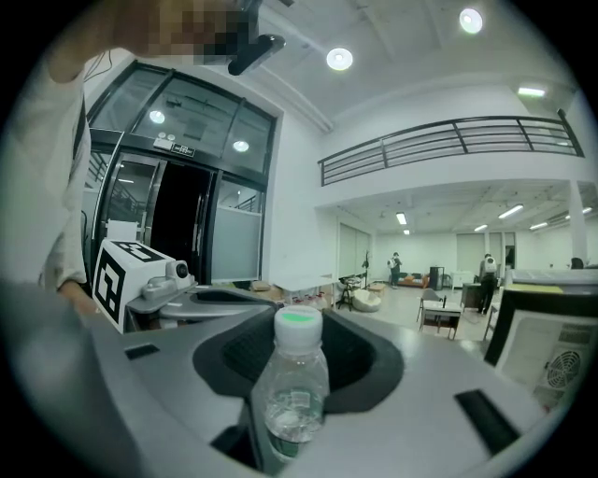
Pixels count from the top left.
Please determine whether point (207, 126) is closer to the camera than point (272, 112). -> yes
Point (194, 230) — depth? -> 2.26 metres
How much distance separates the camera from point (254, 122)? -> 2.56 metres
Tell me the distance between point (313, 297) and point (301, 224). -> 1.53 metres
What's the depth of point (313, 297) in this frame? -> 2.50 metres
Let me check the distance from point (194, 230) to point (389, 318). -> 4.67 metres
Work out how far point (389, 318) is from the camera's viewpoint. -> 2.85 metres
